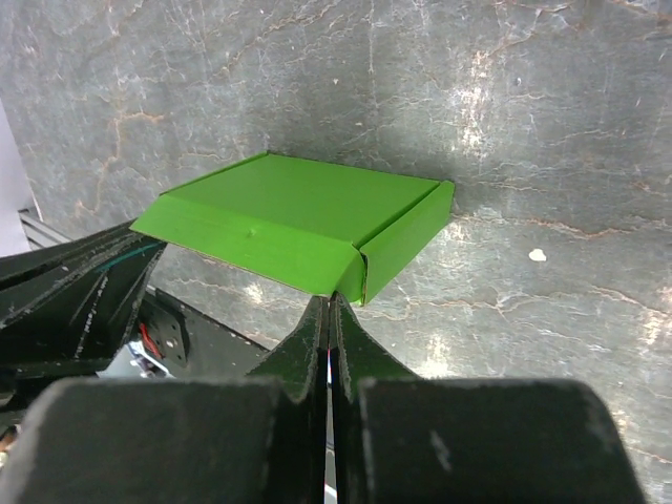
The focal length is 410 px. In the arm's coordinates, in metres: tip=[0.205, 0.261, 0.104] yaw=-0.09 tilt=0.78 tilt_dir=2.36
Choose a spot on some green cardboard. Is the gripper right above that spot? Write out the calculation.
Green cardboard: pixel (322, 228)
Where the gripper would land: (435, 229)
Error right in the picture ≈ -0.014 m
Error up in the picture ≈ 0.021 m
Picture right, in the arm's axes = (cos(yaw), sin(yaw)) = (cos(-0.09), sin(-0.09)) = (0.996, -0.090)
Picture up, in the arm's axes = (-sin(yaw), cos(yaw)) = (0.090, 0.996)
Move = error right × picture right + error up × picture up = -0.014 × (0.996, -0.090) + 0.021 × (0.090, 0.996) = (-0.012, 0.022) m
New position = tip + move = (0.205, 0.261) + (-0.012, 0.022) = (0.193, 0.283) m
Length of the move = √((-0.012)² + 0.022²) = 0.025 m
Lined up (within 0.02 m)? 0.025 ≥ 0.02, so no
